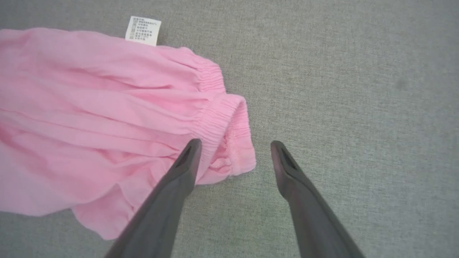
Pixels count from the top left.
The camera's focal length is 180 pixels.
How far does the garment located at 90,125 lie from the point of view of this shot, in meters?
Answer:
0.129 m, roughly.
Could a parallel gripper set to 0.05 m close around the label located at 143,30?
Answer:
yes
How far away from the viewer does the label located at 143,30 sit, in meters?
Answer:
Its depth is about 0.142 m.
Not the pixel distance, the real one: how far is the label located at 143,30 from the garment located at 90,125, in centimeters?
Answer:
They're about 8.6 cm apart.
